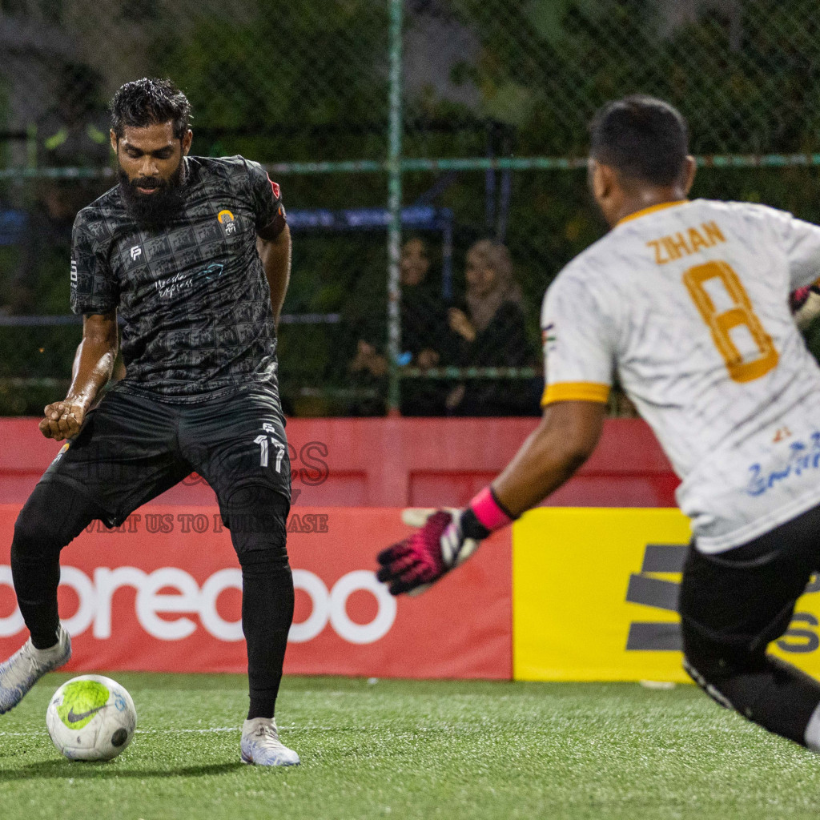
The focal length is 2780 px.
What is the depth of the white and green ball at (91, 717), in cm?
907.8
